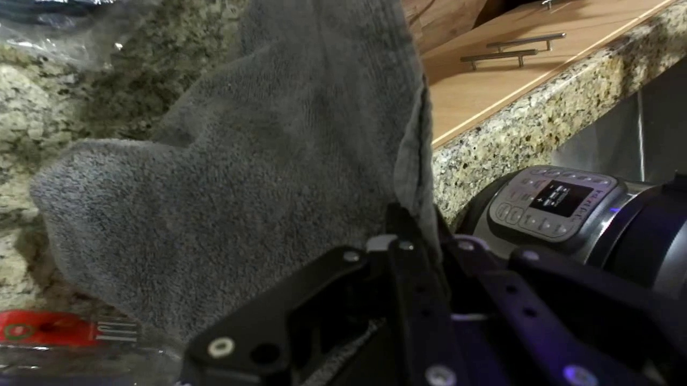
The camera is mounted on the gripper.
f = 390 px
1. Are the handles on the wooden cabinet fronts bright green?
No, the handles are silver-coloured metal.
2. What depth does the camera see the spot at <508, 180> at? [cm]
49.3 cm
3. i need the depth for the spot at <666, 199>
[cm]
37.6 cm
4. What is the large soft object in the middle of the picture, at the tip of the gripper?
A gray towel
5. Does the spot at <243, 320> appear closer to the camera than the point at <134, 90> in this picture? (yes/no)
yes
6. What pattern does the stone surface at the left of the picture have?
It is speckled with light and dark patches.
